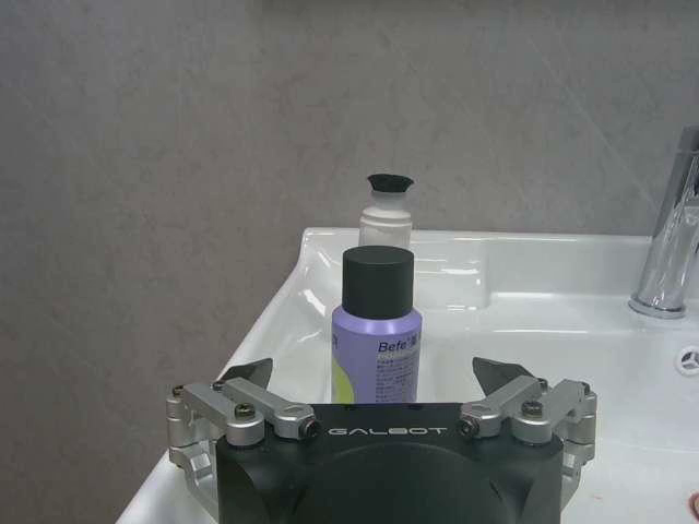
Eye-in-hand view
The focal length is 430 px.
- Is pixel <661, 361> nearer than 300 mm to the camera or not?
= Nope.
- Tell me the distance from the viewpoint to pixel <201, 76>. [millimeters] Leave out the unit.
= 484
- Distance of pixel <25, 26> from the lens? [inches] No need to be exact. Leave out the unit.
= 19
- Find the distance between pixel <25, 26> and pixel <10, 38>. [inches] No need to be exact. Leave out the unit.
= 1
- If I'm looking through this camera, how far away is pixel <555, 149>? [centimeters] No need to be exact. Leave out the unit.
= 48
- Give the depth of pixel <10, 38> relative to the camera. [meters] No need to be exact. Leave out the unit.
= 0.49
